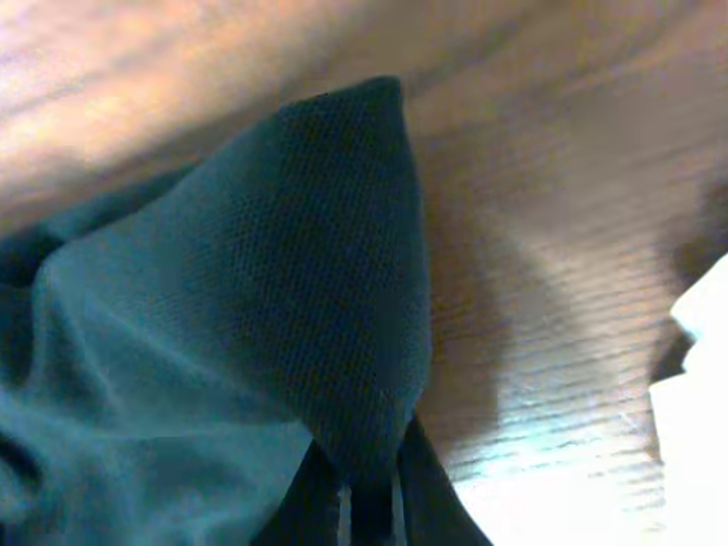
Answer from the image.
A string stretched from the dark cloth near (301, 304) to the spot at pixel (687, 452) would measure 11 cm.
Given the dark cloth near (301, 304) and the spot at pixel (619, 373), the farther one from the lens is the spot at pixel (619, 373).
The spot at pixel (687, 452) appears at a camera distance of 13 cm.
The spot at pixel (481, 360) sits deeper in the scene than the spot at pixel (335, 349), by 6 cm.
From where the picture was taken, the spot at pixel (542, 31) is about 13 cm away.
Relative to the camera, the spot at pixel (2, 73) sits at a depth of 17 cm.
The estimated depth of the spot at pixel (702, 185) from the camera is 13 cm.
